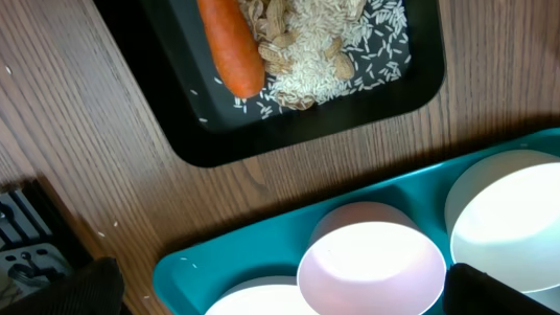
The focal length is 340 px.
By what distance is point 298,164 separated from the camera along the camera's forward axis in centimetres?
28.6

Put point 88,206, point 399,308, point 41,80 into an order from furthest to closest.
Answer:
1. point 88,206
2. point 399,308
3. point 41,80

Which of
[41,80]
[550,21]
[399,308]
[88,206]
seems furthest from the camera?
[88,206]

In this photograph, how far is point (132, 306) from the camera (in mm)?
386

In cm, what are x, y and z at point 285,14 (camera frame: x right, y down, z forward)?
(0.4, -9.0, 21.2)

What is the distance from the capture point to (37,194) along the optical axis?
30.9cm

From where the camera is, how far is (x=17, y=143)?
11.58 inches

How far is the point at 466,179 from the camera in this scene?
0.866 ft

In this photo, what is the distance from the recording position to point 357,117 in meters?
0.234

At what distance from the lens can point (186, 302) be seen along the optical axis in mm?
366

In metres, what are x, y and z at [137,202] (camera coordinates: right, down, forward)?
(-0.132, 0.042, 0.316)

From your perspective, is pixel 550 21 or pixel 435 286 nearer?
pixel 550 21

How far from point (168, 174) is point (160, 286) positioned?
126mm

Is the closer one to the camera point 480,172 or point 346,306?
point 480,172

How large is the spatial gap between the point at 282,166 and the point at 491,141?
168 millimetres

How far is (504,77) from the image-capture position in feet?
0.789

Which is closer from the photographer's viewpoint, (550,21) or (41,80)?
(550,21)

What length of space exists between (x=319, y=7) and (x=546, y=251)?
26.8 centimetres

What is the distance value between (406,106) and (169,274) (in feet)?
0.915

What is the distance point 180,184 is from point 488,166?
25.2cm

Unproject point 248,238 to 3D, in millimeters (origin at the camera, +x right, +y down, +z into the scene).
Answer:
(-30, 76, 324)

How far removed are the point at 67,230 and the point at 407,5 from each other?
1.166 ft

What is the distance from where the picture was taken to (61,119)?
0.921 ft
